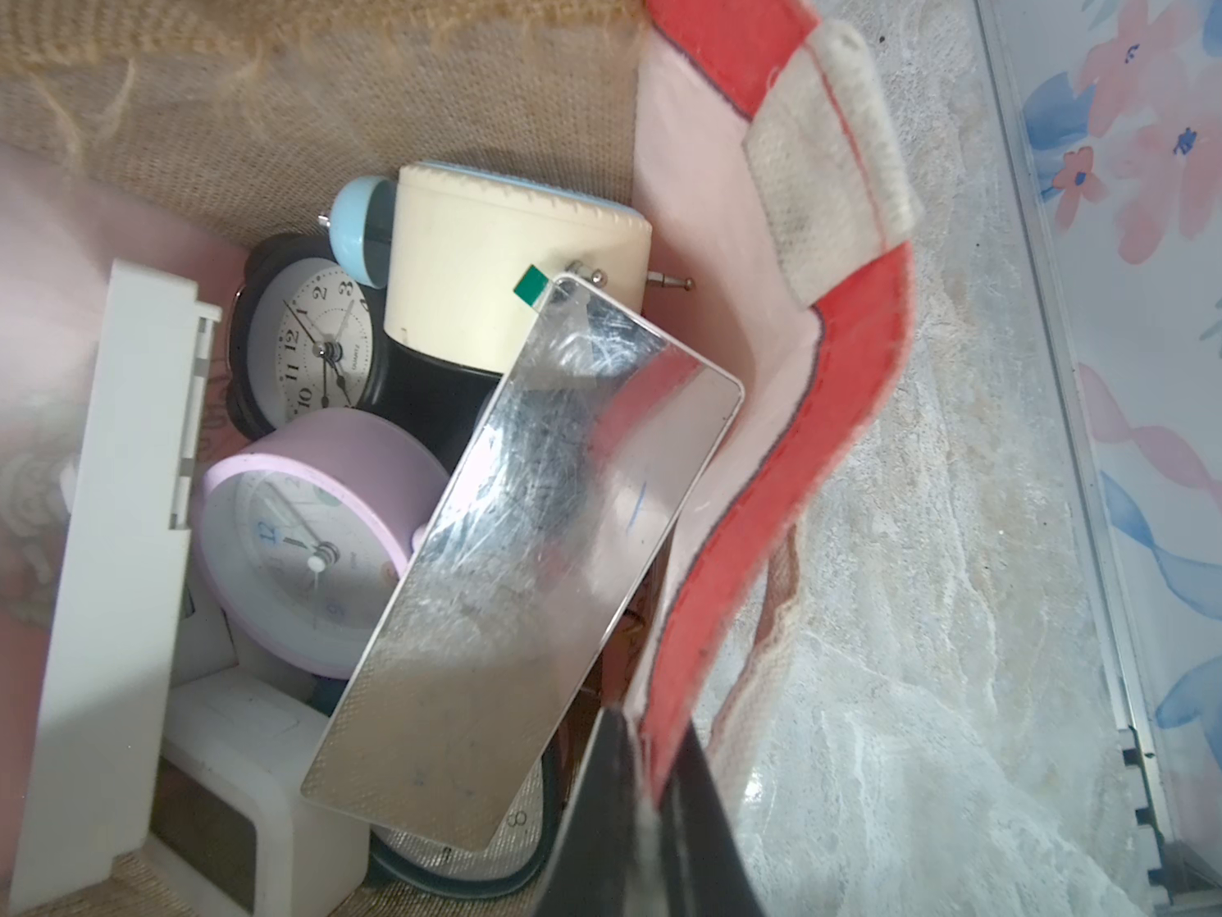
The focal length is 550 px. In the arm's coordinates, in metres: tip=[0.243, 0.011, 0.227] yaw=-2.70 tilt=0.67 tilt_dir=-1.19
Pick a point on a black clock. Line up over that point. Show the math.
Black clock: at (306, 343)
Spot straight below the gripper: (669, 739)
Offset right in the picture: about -0.148 m
Offset up in the picture: about 0.109 m
Picture right, in the arm's axes = (cos(yaw), sin(yaw)) = (cos(-2.70), sin(-2.70)) = (-0.904, -0.427)
Picture up, in the arm's axes = (-sin(yaw), cos(yaw)) = (0.427, -0.904)
Move = offset right * picture right + offset up * picture up = -0.148 * (-0.904, -0.427) + 0.109 * (0.427, -0.904) = (0.180, -0.035) m
New position = tip + move = (0.243, 0.011) + (0.180, -0.035) = (0.423, -0.024) m
Length of the move = sqrt(0.180^2 + (-0.035)^2) = 0.183 m
Lined up already (within 0.02 m)? 0.183 >= 0.02, so no
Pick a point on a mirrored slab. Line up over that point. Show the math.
Mirrored slab: at (527, 564)
Spot straight below the gripper: (669, 739)
Offset right in the picture: about -0.040 m
Offset up in the picture: about 0.026 m
Picture right, in the arm's axes = (cos(yaw), sin(yaw)) = (cos(-2.70), sin(-2.70)) = (-0.904, -0.427)
Picture up, in the arm's axes = (-sin(yaw), cos(yaw)) = (0.427, -0.904)
Move = offset right * picture right + offset up * picture up = -0.040 * (-0.904, -0.427) + 0.026 * (0.427, -0.904) = (0.047, -0.006) m
New position = tip + move = (0.243, 0.011) + (0.047, -0.006) = (0.290, 0.005) m
Length of the move = sqrt(0.047^2 + (-0.006)^2) = 0.047 m
Lined up already (within 0.02 m)? 0.047 >= 0.02, so no
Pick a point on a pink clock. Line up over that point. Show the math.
Pink clock: at (306, 546)
Spot straight below the gripper: (669, 739)
Offset right in the picture: about -0.124 m
Offset up in the picture: about 0.030 m
Picture right, in the arm's axes = (cos(yaw), sin(yaw)) = (cos(-2.70), sin(-2.70)) = (-0.904, -0.427)
Picture up, in the arm's axes = (-sin(yaw), cos(yaw)) = (0.427, -0.904)
Move = offset right * picture right + offset up * picture up = -0.124 * (-0.904, -0.427) + 0.030 * (0.427, -0.904) = (0.125, 0.026) m
New position = tip + move = (0.243, 0.011) + (0.125, 0.026) = (0.368, 0.037) m
Length of the move = sqrt(0.125^2 + 0.026^2) = 0.128 m
Lined up already (within 0.02 m)? 0.128 >= 0.02, so no
